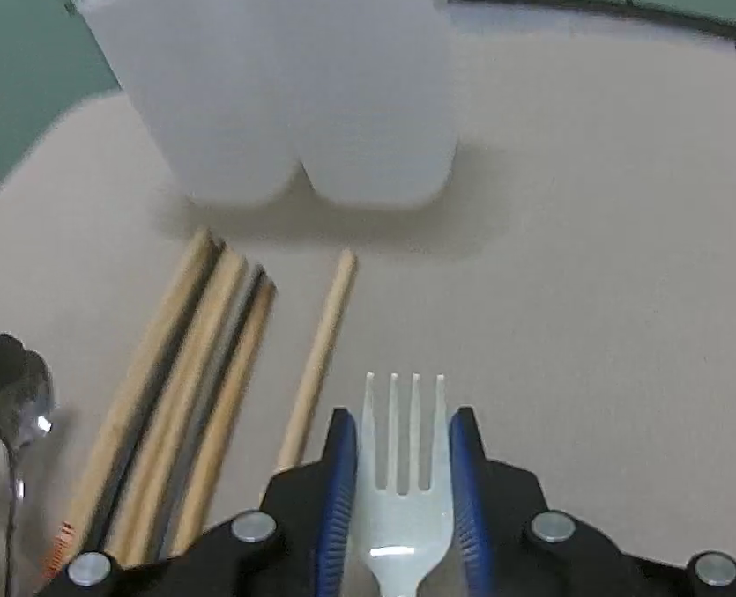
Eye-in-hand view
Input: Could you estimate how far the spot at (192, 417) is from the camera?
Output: 190 millimeters
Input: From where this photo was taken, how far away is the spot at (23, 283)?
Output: 278 millimeters
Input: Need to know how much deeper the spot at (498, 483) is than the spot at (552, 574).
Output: 21 millimeters
